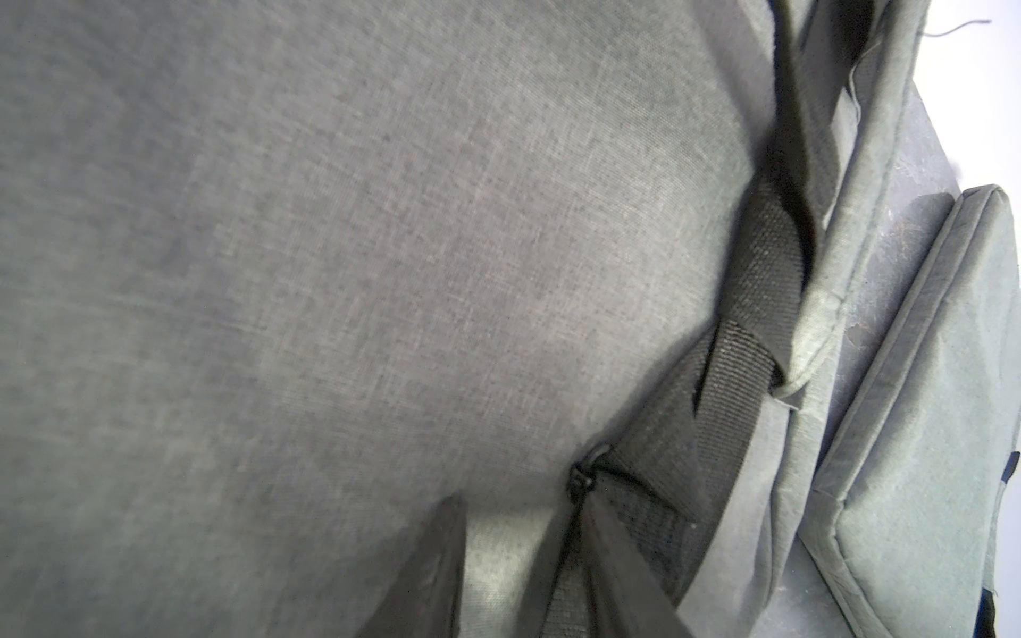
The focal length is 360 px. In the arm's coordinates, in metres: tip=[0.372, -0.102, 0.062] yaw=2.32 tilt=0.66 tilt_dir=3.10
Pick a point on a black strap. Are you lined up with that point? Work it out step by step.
Black strap: at (735, 342)
Going straight down, the gripper lands at: (501, 505)
Gap right in the image ≈ 0.077 m
Gap up in the image ≈ 0.040 m
Image right, in the arm's axes = (cos(yaw), sin(yaw)) = (cos(2.32), sin(2.32)) = (-0.681, 0.732)
Image up, in the arm's axes = (-sin(yaw), cos(yaw)) = (-0.732, -0.681)
Move = gap right × image right + gap up × image up = 0.077 × (-0.681, 0.732) + 0.040 × (-0.732, -0.681) = (-0.082, 0.029) m
New position = tip + move = (0.372, -0.102) + (-0.082, 0.029) = (0.290, -0.073) m
Length of the move = √((-0.082)² + 0.029²) = 0.087 m
Lined up (within 0.02 m)? 0.087 ≥ 0.02, so no
